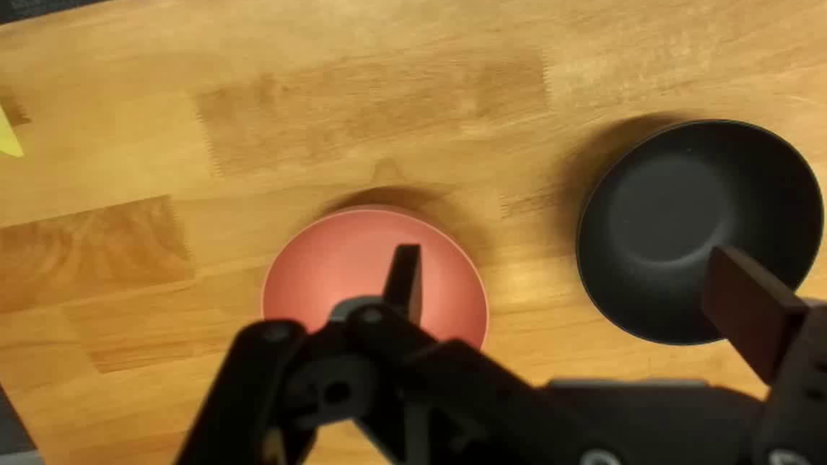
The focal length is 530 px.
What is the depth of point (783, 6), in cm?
38.8
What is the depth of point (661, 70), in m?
0.403
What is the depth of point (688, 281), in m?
0.438
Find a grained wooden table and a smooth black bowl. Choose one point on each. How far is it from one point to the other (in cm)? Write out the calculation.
Grained wooden table: at (433, 90), depth ~ 40.9 cm
Smooth black bowl: at (686, 219), depth ~ 43.2 cm
Gap in the image plane ~ 22.8 cm
Depth gap = 43.2 - 40.9 = 2.3 cm
Distance = sqrt(gap in the image plane**2 + depth gap**2) = sqrt(22.8**2 + 2.3**2) = 22.9 cm
